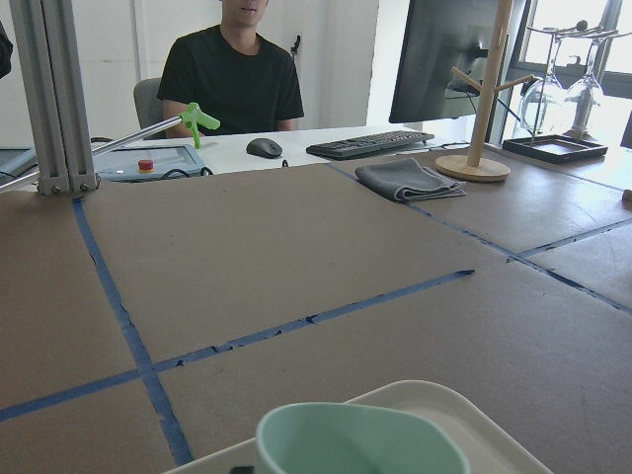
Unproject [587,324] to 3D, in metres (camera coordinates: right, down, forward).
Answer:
(0.234, 0.073, 0.396)

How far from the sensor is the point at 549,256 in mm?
519

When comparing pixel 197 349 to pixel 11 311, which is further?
pixel 11 311

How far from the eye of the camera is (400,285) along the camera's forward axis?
43.6 centimetres

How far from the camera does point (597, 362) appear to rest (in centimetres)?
34.7

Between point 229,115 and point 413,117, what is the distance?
0.801 meters

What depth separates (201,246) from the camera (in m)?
0.483

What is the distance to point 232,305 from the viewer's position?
15.15 inches

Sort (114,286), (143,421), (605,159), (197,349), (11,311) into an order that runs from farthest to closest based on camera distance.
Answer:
1. (605,159)
2. (114,286)
3. (11,311)
4. (197,349)
5. (143,421)

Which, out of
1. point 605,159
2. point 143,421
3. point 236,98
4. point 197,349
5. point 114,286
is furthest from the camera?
point 236,98

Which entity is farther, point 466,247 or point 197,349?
point 466,247

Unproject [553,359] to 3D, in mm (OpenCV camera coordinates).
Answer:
(179, 91, 347)

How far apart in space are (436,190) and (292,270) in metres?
0.319

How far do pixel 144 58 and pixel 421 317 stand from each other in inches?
98.32

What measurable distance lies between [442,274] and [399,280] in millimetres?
51

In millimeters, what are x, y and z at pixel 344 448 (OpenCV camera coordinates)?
(11, 84, 185)

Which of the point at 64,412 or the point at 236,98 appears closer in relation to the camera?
the point at 64,412

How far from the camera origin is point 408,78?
100.4 centimetres

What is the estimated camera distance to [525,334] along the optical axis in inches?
14.79

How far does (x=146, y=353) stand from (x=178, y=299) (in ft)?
0.235

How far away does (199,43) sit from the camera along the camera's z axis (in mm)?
1580

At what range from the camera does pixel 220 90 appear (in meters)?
1.607

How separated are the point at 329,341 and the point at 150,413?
5.33 inches
